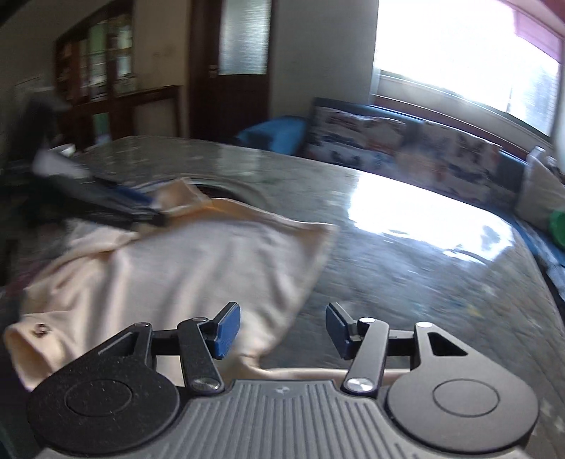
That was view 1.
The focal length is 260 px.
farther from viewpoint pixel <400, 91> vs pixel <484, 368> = Pixel <400, 91>
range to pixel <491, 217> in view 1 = 1.4 feet
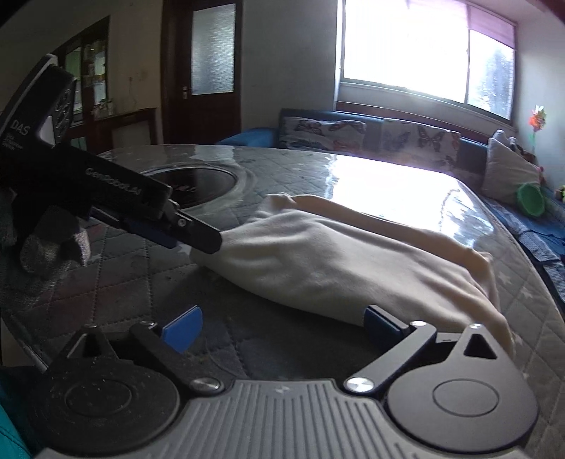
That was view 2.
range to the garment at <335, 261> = 0.7 feet
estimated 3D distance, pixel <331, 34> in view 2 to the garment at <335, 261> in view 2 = 7.0 feet
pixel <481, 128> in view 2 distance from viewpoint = 6.4 feet
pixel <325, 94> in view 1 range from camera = 5.6 feet
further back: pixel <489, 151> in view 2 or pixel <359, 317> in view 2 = Pixel <489, 151> in view 2
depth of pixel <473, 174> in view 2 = 5.2 feet
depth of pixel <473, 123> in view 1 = 5.8 feet
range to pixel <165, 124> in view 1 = 7.5 feet
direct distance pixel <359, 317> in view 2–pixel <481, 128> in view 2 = 9.8 feet
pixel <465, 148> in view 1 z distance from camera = 4.4 feet
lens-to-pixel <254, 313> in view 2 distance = 0.6 feet
